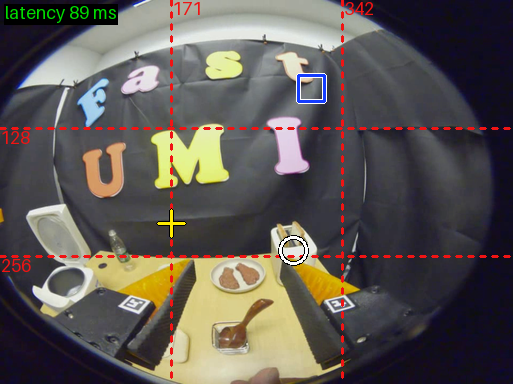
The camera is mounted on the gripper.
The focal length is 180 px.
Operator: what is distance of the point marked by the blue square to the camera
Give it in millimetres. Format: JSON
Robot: {"result_mm": 769}
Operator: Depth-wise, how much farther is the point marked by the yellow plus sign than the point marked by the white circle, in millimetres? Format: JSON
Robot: {"result_mm": 279}
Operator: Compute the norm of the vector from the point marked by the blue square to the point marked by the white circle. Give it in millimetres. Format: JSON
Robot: {"result_mm": 937}
